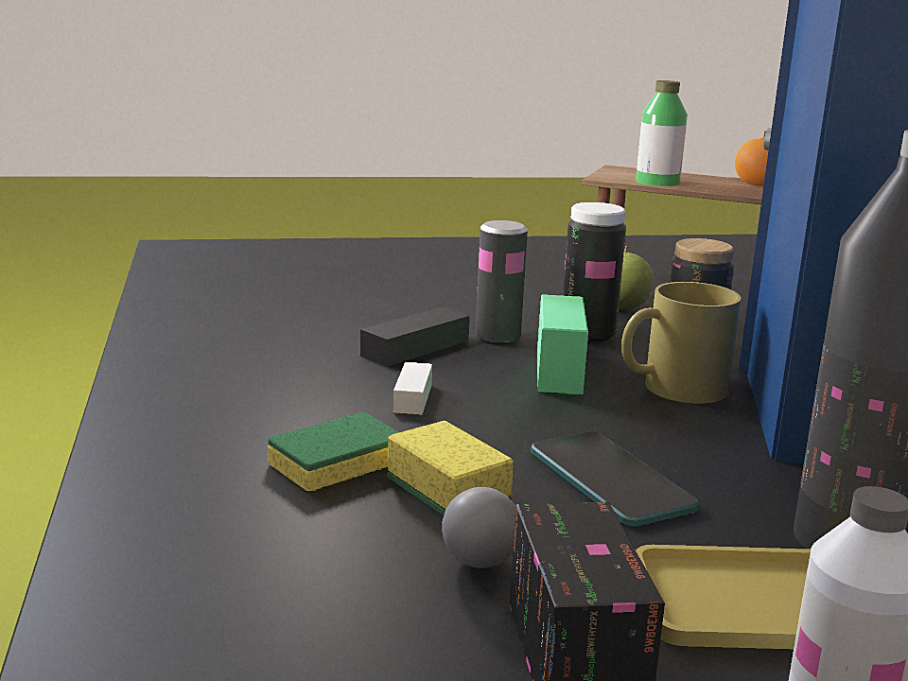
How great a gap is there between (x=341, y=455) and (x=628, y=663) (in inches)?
13.40

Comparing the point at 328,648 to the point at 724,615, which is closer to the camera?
the point at 328,648

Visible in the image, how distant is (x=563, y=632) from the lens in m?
0.587

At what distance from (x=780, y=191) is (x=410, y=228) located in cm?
338.9

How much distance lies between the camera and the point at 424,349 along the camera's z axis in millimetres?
1169

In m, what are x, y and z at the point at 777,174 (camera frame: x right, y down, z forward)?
(0.323, -0.165, 1.062)

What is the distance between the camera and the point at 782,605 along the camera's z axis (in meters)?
0.725

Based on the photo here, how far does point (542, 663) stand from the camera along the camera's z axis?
61.3 centimetres

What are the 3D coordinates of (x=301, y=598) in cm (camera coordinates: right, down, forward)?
(-10.3, 17.3, 71.7)

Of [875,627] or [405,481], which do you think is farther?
[405,481]

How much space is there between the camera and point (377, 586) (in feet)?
2.405

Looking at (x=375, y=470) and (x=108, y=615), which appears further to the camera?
(x=375, y=470)

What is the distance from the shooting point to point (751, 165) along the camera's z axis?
4.478 ft

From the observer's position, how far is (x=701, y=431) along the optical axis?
3.294 feet

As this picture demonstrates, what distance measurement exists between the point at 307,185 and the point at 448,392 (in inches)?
164.25

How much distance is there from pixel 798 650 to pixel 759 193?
0.830 m

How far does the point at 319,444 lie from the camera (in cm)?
88.6
